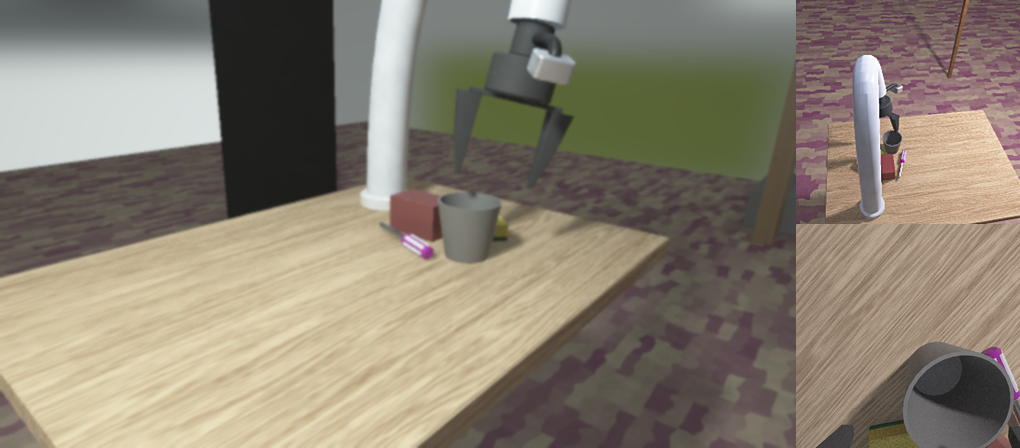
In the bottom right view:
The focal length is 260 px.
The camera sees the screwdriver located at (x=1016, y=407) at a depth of 0.263 m.
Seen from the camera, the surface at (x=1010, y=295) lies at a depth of 0.250 m.
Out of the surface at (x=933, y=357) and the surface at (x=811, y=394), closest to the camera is the surface at (x=933, y=357).
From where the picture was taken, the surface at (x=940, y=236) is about 0.230 m away.
